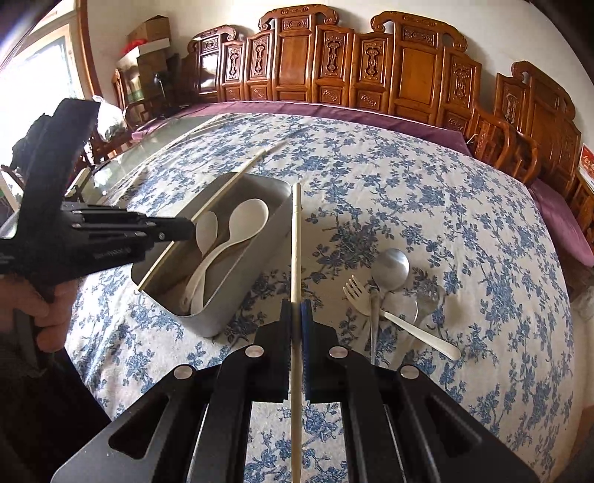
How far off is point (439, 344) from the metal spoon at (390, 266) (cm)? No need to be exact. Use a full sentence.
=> Measured in 3D, the distance from the metal spoon at (390, 266) to point (439, 344) is 11 cm.
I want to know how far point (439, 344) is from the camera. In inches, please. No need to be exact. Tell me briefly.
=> The camera is separated from point (439, 344) by 7 in.
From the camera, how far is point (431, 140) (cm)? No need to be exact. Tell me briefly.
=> The distance between the lens and point (431, 140) is 76 cm.
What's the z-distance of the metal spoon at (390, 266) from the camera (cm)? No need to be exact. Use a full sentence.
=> The distance between the lens and the metal spoon at (390, 266) is 25 cm.
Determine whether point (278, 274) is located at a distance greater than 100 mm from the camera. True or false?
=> true
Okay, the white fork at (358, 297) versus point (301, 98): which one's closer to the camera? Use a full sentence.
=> Of the white fork at (358, 297) and point (301, 98), the one in front from the camera's view is the white fork at (358, 297).
